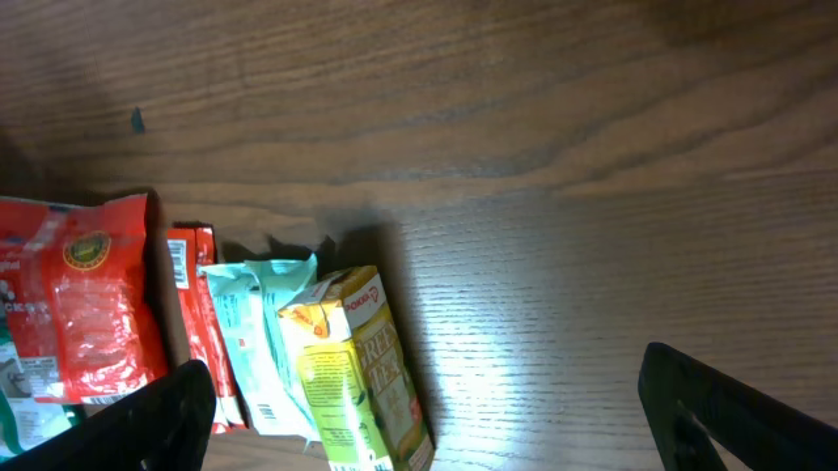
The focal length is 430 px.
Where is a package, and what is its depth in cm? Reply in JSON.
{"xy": [335, 318], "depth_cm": 20.8}
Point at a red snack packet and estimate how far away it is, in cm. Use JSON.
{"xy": [190, 242], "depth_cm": 28.1}
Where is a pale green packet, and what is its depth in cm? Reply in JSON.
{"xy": [254, 287], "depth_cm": 25.2}
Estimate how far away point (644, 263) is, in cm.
21.5
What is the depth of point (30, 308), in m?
0.274
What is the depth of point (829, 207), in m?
0.190
